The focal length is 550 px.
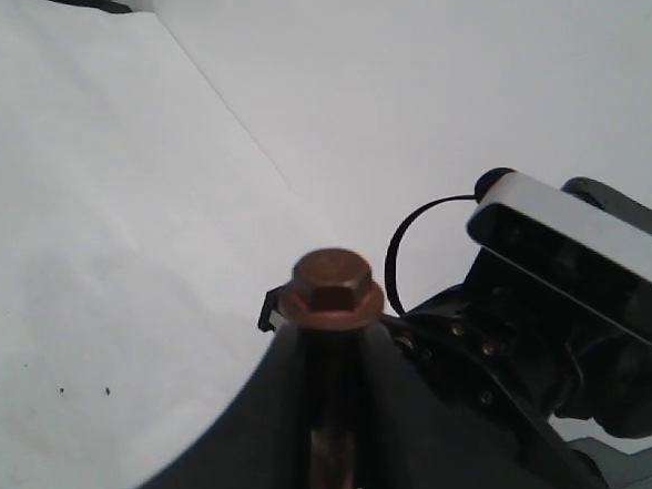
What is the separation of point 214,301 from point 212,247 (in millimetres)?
68

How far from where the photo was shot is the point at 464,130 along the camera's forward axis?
69.7cm

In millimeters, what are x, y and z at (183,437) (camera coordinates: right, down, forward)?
(-94, 127, 370)

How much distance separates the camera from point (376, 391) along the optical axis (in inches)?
3.48

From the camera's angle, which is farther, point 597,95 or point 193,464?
point 597,95

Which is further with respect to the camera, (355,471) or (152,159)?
(152,159)

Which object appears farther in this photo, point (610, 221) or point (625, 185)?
point (625, 185)

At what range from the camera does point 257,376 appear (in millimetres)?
93

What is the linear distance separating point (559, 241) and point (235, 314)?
0.348 m

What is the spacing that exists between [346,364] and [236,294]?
42.3cm

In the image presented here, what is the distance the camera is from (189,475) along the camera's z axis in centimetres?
6.7

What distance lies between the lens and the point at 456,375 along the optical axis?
19.9 cm

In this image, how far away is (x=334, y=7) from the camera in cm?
69.7

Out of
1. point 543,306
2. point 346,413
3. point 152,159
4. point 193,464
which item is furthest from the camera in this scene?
point 152,159

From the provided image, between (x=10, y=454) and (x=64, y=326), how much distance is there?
0.288 feet

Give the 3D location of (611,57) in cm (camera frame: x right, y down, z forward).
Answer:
(32.9, -21.6, 62.8)

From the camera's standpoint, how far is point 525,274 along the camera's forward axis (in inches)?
8.72

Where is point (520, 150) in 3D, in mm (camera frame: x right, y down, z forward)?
(244, -119, 685)

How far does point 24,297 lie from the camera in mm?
342

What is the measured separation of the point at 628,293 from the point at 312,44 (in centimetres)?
61.5

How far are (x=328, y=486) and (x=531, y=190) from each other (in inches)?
5.28

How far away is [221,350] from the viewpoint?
45.0 centimetres

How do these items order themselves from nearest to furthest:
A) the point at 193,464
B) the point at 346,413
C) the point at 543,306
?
1. the point at 193,464
2. the point at 346,413
3. the point at 543,306
